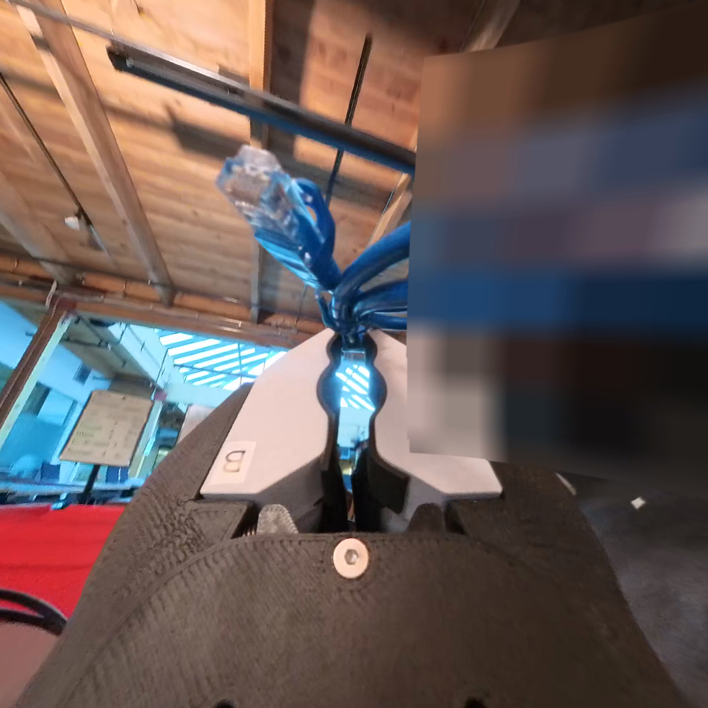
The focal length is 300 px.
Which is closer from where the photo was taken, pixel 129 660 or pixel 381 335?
pixel 129 660

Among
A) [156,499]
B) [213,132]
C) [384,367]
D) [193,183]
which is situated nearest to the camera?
[156,499]

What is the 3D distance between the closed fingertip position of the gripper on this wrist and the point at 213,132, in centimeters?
312.7

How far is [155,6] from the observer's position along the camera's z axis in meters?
1.803

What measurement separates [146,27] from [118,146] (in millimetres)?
1043

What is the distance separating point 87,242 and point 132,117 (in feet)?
6.861

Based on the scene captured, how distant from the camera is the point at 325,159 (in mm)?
2551

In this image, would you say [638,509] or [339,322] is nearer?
[339,322]

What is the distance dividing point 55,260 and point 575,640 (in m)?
4.901

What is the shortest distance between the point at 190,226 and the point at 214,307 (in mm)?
1510

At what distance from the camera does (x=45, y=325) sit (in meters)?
3.852

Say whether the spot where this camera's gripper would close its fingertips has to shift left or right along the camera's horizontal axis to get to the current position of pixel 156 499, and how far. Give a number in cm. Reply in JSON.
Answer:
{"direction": "left", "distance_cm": 4.1}

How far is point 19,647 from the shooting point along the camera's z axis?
0.913 feet

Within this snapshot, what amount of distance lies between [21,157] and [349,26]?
10.445ft

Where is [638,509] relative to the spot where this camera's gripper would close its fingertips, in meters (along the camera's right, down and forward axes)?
(0.158, 0.096, 0.021)

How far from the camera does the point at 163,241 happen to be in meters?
3.575

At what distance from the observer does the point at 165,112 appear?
2.326 meters

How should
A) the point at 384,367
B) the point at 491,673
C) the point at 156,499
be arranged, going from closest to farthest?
the point at 491,673 < the point at 156,499 < the point at 384,367

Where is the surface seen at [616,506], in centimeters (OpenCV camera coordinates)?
(15.5, 9.0, 17.6)

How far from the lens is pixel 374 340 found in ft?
0.377

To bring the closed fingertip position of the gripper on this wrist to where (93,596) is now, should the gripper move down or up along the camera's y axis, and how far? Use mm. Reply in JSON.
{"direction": "down", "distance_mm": 49}

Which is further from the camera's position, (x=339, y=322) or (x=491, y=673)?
(x=339, y=322)

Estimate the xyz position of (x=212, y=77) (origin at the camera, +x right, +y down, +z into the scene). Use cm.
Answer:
(-81.8, -159.7, 171.9)

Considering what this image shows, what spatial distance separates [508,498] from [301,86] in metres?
2.844

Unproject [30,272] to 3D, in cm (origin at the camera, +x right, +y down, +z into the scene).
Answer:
(-441.0, -111.4, 405.3)

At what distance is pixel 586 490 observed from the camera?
200 millimetres

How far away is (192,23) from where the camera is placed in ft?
6.107
